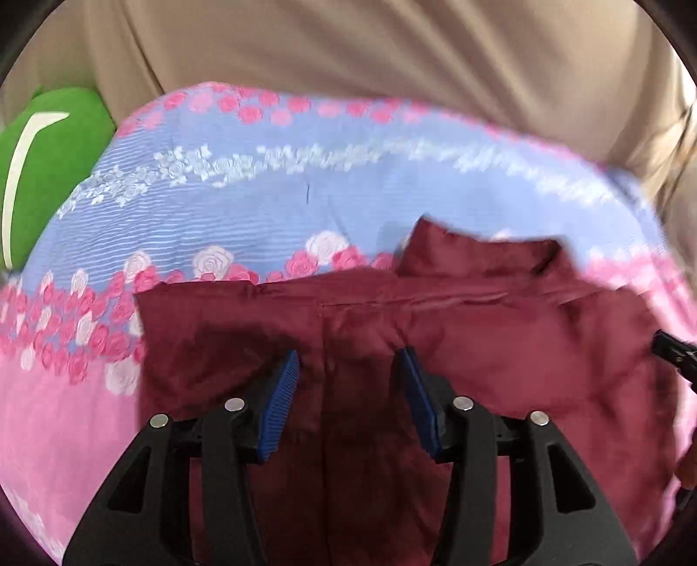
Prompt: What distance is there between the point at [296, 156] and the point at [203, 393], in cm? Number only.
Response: 28.7

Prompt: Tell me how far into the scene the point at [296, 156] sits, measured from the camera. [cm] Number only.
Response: 31.0

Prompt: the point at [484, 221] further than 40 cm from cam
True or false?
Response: false

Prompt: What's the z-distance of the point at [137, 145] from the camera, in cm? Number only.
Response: 27.2

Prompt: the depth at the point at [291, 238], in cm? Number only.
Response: 25.6

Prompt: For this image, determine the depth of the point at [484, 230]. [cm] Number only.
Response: 27.4

